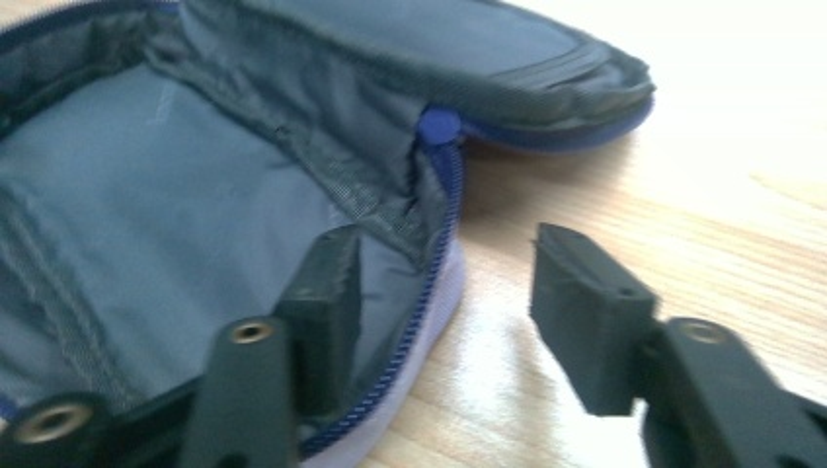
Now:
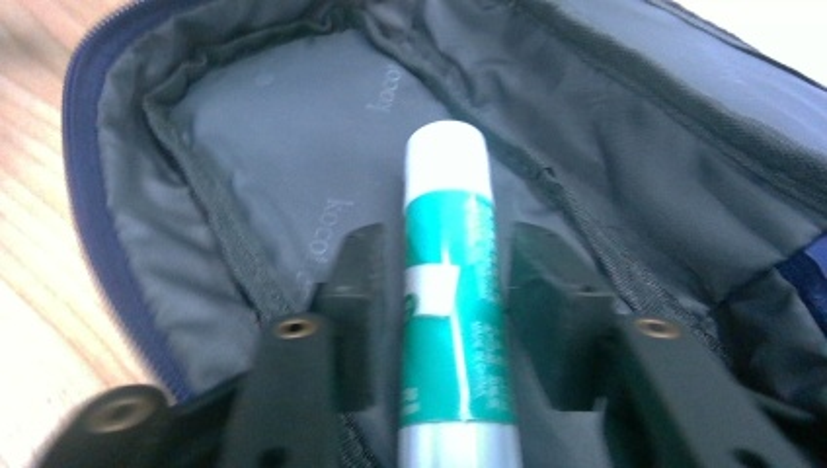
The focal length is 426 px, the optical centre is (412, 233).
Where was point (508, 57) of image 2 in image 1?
[244, 49]
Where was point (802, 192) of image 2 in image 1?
[407, 83]
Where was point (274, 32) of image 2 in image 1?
[66, 81]
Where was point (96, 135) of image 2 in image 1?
out of view
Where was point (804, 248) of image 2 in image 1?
[418, 124]
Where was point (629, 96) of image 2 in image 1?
[311, 51]
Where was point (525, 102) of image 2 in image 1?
[264, 81]
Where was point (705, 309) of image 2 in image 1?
[402, 200]
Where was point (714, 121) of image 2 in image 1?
[353, 50]
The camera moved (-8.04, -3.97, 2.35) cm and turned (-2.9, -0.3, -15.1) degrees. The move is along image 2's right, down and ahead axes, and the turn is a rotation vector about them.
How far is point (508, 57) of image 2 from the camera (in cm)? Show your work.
Same point in image 1: (244, 49)
Lens distortion: small
Corrected for the turn = (244, 49) rotated by (2.9, 0.3, 15.1) degrees = (300, -15)
Parallax in x = 300 − 508 = -208 px
Pixels from centre = 300 − 412 = -112 px
Depth = (focal length × move right − pixels from centre × move ahead) / parallax = (426 × (-8.04) − (-112) × 2.35) / (-208) = (-3425.04 − (-263.2)) / (-208) = -3161.84 / (-208) = 15.2 cm
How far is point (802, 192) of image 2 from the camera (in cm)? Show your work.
Same point in image 1: (407, 83)
Lens distortion: small
Corrected for the turn = (407, 83) rotated by (2.9, 0.3, 15.1) degrees = (452, 63)
Parallax in x = 452 − 802 = -350 px
Pixels from centre = 452 − 412 = 40 px
Depth = (focal length × move right − pixels from centre × move ahead) / parallax = (426 × (-8.04) − 40 × 2.35) / (-350) = (-3425.04 − 94) / (-350) = -3519.04 / (-350) = 10.1 cm
